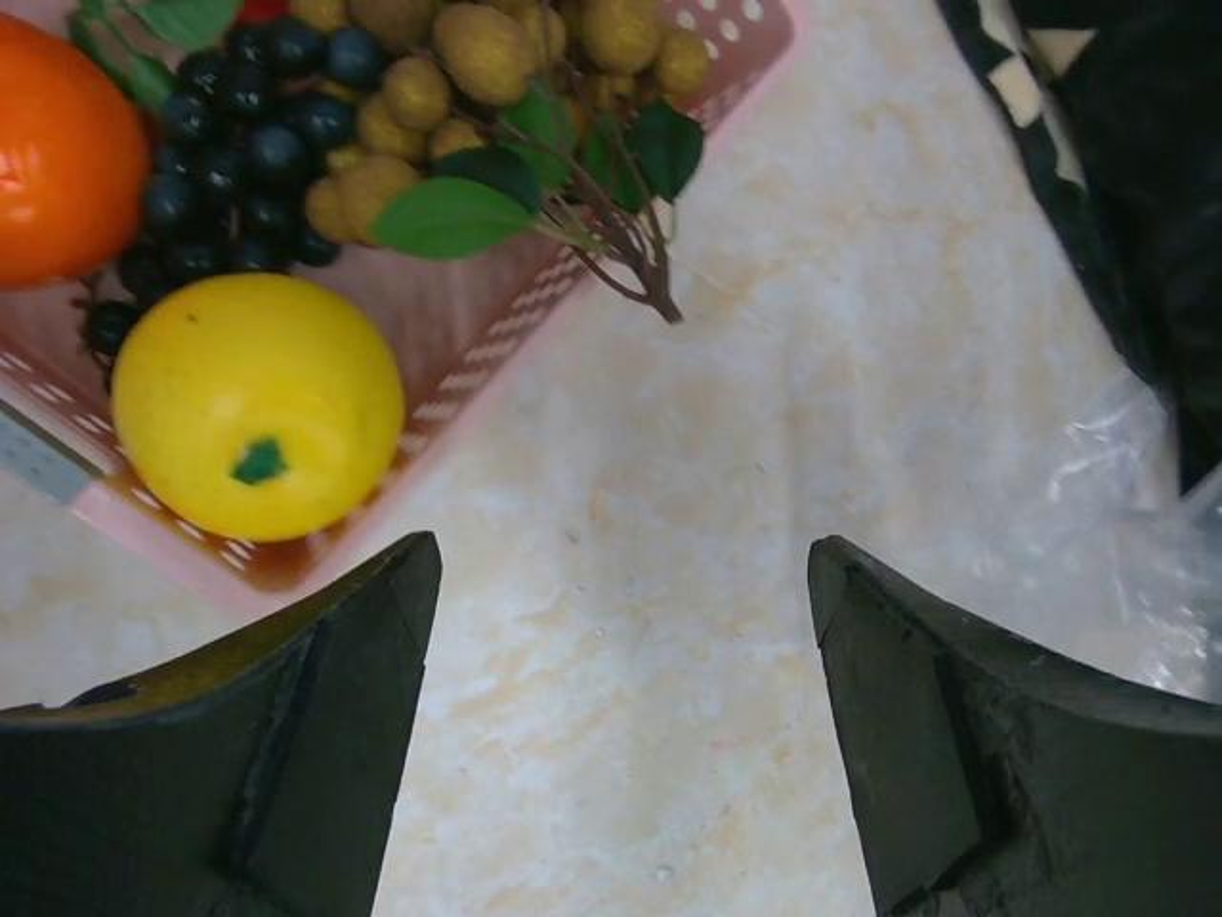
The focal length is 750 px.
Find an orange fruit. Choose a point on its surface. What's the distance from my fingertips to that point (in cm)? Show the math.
Where the fingertips would meet: at (625, 555), depth ≈ 14.9 cm
Orange fruit: at (73, 148), depth ≈ 21.3 cm
Forward = object depth - fingertip depth = 21.3 - 14.9 = 6.4 cm
Right of the fingertips ≈ -15.9 cm
Down from the fingertips ≈ -10.9 cm
Total distance = √(forward² + right² + down²) = √(6.4² + (-15.9)² + (-10.9)²) = 20.3 cm
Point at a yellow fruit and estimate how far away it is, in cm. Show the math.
Pixel: (256, 383)
Edge pixels: (258, 274), (258, 539)
Span in the image = 539 - 274 = 265 px
True span ≈ 7.5 cm
Distance from the camera = focal length · true span / span in the image = 750 · 7.5 / 265 = 21.2 cm
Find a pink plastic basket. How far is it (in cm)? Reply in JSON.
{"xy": [461, 319], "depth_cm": 31.2}
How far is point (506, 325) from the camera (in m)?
0.294
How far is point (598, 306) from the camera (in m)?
0.341
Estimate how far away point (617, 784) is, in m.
0.354
